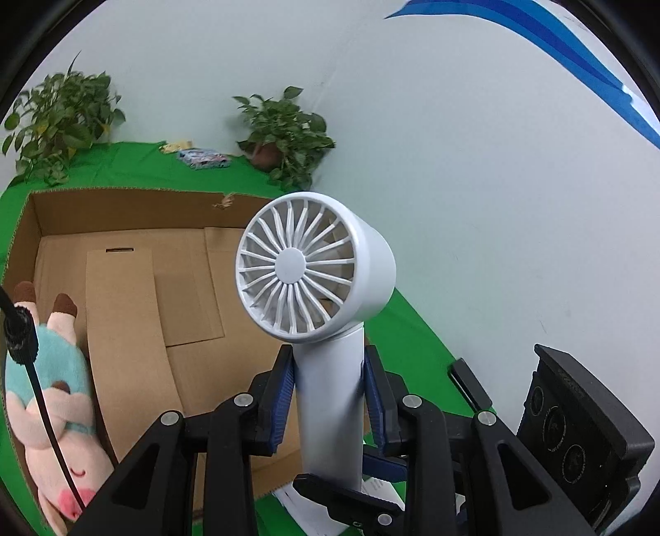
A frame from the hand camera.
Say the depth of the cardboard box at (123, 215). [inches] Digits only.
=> 9.6
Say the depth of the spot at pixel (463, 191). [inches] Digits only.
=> 25.3
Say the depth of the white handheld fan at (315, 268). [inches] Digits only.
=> 3.6
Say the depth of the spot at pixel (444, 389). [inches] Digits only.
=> 22.6
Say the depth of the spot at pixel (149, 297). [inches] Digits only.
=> 8.7
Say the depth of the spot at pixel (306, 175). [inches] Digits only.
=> 42.0
